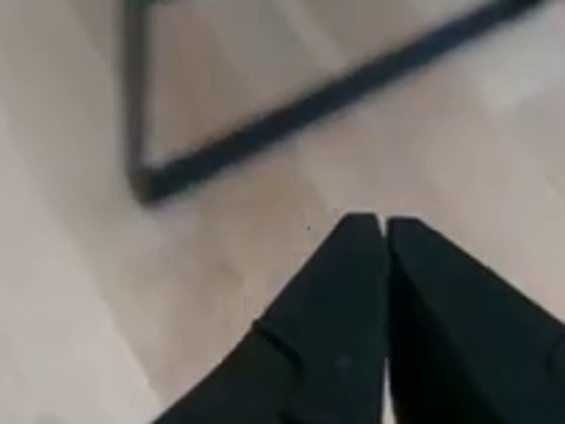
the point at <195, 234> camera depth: 14.1 in
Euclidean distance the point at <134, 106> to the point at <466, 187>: 6.4 in
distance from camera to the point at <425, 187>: 15.1 in
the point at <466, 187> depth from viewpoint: 15.2 in
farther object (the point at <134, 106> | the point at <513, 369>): The point at <134, 106>
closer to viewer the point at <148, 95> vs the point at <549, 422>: The point at <549, 422>
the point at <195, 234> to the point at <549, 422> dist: 11.9 in
